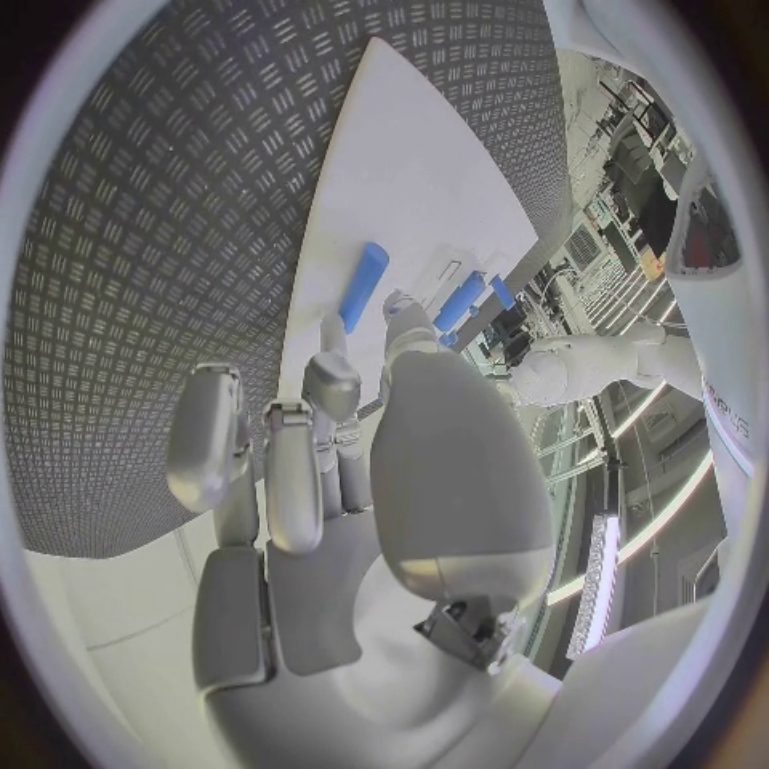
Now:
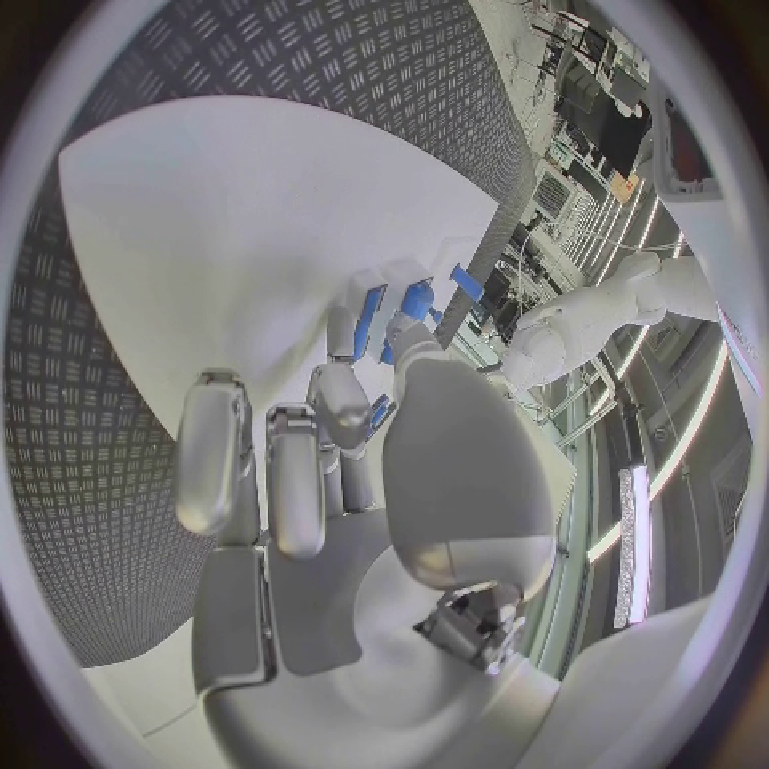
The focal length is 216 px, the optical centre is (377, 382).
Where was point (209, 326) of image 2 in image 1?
[366, 224]
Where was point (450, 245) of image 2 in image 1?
[497, 257]
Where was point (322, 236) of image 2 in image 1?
[442, 209]
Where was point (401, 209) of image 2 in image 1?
[482, 215]
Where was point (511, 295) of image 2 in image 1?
[525, 328]
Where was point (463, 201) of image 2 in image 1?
[516, 226]
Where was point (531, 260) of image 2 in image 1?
[551, 299]
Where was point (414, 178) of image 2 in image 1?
[495, 198]
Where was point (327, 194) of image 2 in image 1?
[455, 185]
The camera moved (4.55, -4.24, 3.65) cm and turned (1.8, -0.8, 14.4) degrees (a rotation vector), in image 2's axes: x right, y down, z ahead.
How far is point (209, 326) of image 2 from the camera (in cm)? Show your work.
Match in image 1: (366, 224)
Lens distortion: too large to triangulate
Estimated depth ≈ 6.9 cm
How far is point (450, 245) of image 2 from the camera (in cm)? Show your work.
Match in image 1: (497, 257)
Lens distortion: too large to triangulate
Estimated depth ≈ 20.7 cm
